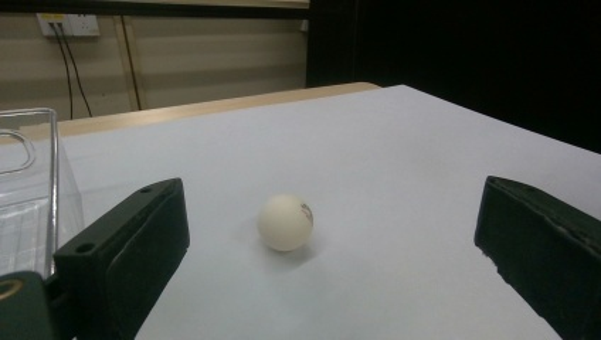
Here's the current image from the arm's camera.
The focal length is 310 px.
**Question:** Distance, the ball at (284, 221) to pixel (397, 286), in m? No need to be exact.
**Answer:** 0.09 meters

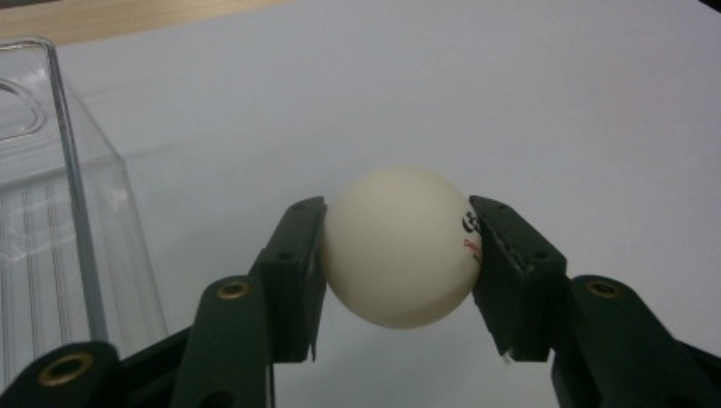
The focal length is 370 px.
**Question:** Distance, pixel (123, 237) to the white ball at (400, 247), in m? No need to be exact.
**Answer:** 0.18 meters

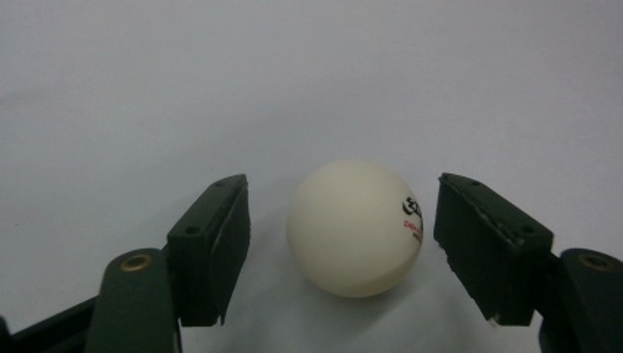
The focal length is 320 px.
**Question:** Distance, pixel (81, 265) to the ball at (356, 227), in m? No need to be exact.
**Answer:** 0.09 meters

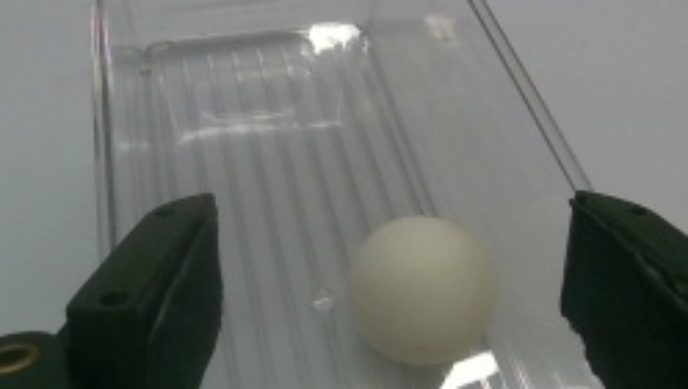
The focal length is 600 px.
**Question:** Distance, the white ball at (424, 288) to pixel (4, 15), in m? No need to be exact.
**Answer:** 0.21 meters

